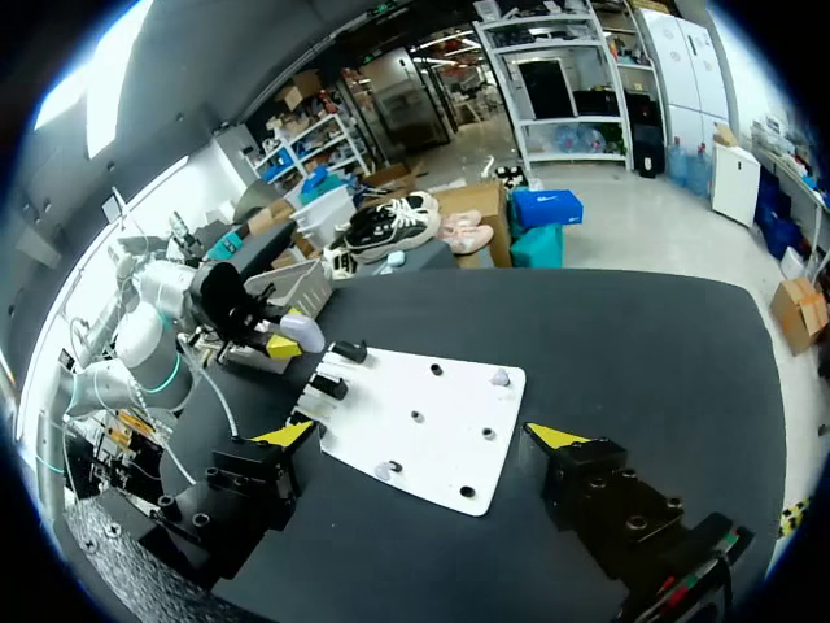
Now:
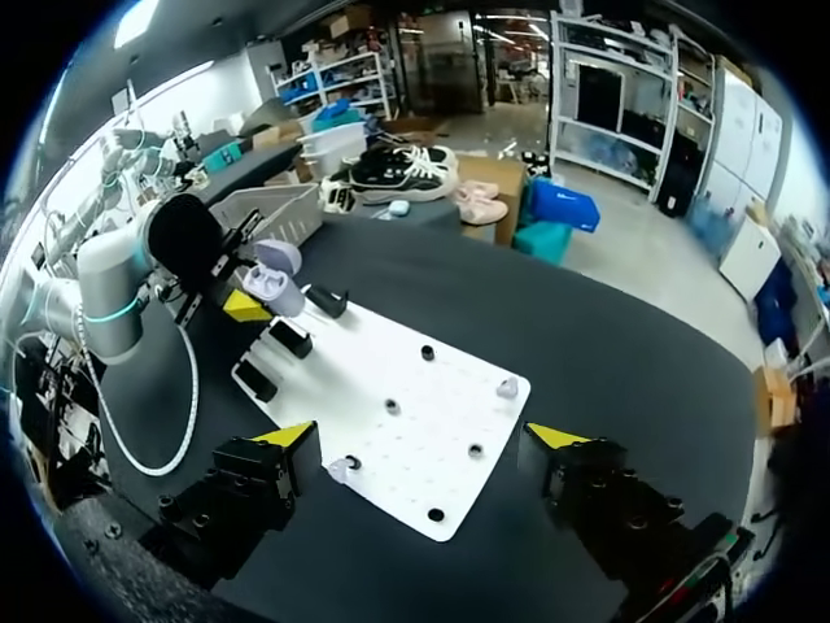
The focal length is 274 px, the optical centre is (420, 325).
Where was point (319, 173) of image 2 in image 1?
[319, 243]
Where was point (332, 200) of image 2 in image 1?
[337, 266]
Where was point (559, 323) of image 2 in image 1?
[541, 315]
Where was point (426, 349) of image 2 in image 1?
[434, 367]
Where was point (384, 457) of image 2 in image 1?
[418, 456]
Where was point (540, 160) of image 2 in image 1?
[513, 171]
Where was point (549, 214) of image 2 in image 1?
[536, 220]
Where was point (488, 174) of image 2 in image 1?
[467, 203]
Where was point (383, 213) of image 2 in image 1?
[383, 267]
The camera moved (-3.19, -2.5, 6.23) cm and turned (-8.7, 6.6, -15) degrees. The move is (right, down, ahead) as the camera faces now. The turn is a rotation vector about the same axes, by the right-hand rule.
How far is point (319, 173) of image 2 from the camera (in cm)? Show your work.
Match in image 1: (319, 243)
Lens distortion: too large to triangulate
Depth ≈ 149.9 cm
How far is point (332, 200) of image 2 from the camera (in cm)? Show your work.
Match in image 1: (337, 266)
Lens distortion: too large to triangulate
Depth ≈ 81.5 cm
